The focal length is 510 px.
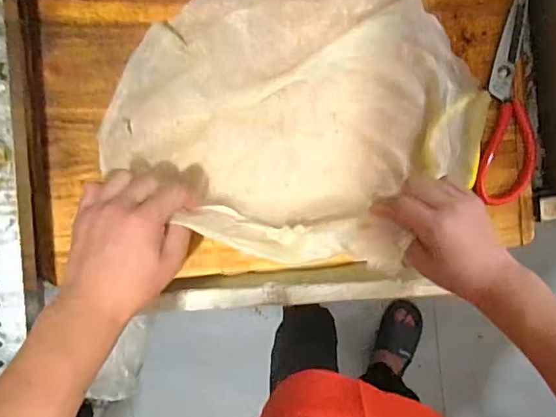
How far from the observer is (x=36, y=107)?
0.532 meters

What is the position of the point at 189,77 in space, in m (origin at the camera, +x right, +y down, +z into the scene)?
(-0.075, -0.119, 0.478)

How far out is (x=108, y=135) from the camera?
51.7 cm

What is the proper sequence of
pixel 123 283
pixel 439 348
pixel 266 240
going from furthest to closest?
pixel 439 348, pixel 266 240, pixel 123 283

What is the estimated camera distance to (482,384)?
1295mm

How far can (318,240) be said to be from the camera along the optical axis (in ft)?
1.550

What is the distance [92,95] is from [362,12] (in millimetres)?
273

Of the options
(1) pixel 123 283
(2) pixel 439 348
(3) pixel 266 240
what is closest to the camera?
(1) pixel 123 283

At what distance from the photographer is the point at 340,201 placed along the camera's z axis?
19.94 inches

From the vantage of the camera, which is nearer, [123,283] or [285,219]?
[123,283]

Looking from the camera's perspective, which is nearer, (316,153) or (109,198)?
(109,198)

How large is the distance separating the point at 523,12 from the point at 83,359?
1.626 ft

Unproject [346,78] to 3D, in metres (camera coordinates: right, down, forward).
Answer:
(0.071, -0.129, 0.497)

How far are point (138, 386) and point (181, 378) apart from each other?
0.344ft

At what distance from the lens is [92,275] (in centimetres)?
41.7

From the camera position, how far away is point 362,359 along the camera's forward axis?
123.0cm

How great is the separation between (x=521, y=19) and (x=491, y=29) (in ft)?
0.098

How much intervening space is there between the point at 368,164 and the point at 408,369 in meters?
0.950

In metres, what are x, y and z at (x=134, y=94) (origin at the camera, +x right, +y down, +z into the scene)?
(-0.132, -0.110, 0.516)

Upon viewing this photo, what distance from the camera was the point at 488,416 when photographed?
1.296m

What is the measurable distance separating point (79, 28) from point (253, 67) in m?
0.168

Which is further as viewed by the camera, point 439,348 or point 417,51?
point 439,348

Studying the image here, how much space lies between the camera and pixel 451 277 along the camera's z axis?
16.29 inches
